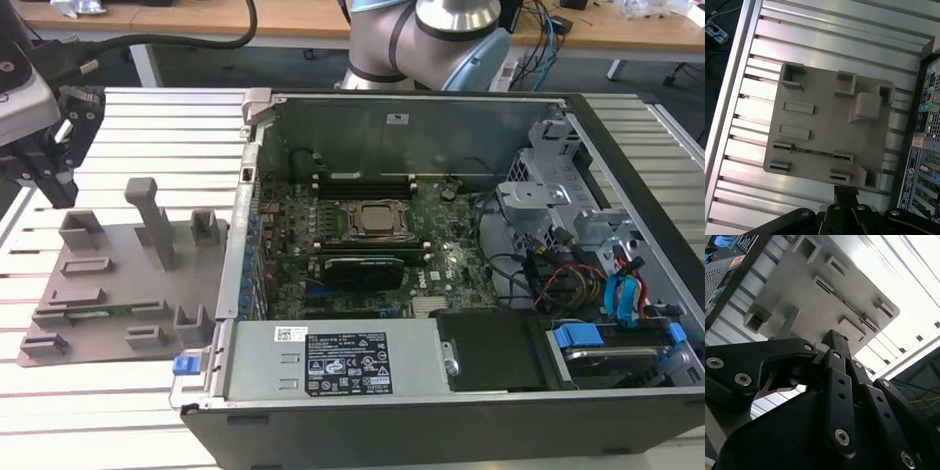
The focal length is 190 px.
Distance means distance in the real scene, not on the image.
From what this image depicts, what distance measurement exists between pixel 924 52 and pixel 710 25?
130.2 centimetres

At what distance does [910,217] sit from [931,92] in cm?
26.6

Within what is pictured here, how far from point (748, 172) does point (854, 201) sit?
0.287 m

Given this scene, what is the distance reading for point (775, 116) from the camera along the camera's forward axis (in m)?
0.364

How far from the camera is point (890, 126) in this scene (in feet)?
1.198

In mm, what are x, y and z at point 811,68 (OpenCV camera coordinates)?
(-21, -93, 368)

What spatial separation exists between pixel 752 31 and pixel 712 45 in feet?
3.414

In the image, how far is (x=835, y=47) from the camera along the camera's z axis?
0.376 metres

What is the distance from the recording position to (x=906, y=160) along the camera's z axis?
34.5cm

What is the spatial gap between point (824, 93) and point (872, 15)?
0.183 m

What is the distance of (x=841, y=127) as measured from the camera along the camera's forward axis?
14.15 inches

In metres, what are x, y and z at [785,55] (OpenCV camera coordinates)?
(-0.071, -0.120, 0.378)

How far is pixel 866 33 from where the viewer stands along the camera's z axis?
1.233ft

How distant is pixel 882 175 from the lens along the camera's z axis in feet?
1.184

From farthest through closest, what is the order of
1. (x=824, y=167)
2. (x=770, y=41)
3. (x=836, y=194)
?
(x=770, y=41) → (x=824, y=167) → (x=836, y=194)

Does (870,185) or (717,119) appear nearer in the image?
(870,185)

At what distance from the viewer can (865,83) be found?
0.364 meters

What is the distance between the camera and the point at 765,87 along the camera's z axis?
375mm

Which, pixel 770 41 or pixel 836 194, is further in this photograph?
pixel 770 41

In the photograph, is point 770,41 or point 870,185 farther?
point 770,41

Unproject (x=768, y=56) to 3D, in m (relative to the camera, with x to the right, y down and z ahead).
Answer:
(-0.104, -0.116, 0.379)

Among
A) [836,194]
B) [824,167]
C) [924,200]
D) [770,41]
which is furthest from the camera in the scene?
[770,41]

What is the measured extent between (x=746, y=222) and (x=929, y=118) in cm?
37.6
